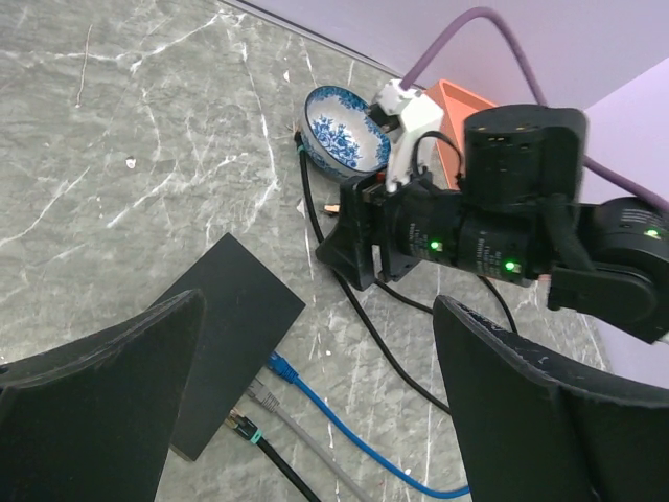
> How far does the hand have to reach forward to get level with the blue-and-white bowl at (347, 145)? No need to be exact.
Around 36 cm to go.
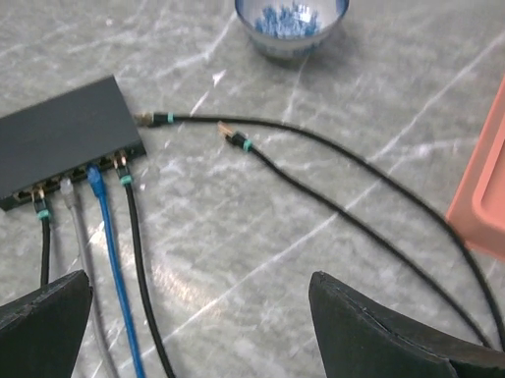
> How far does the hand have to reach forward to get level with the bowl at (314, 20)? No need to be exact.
Around 39 cm to go.
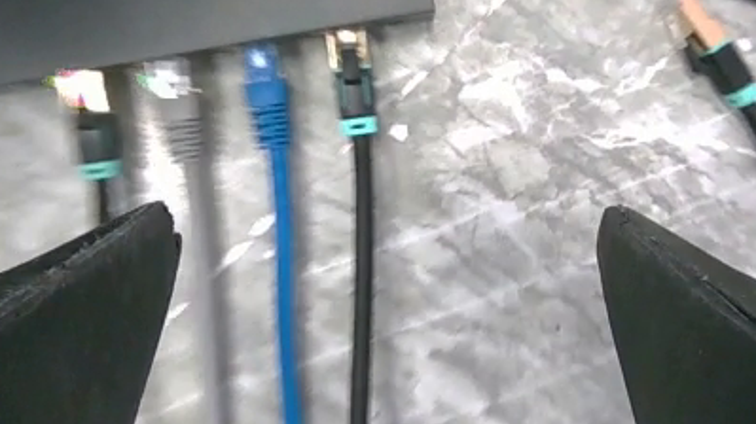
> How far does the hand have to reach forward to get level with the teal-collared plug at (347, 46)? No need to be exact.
Around 9 cm to go.
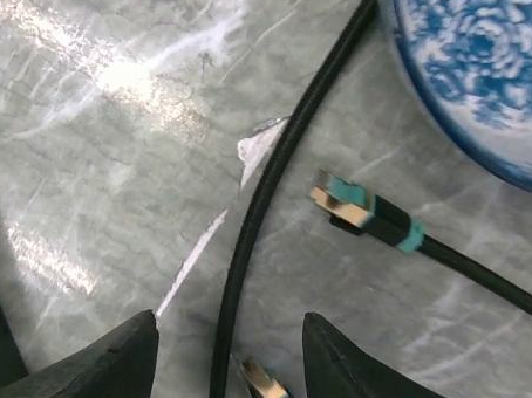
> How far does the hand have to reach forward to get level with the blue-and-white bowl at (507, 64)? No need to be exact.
Around 7 cm to go.
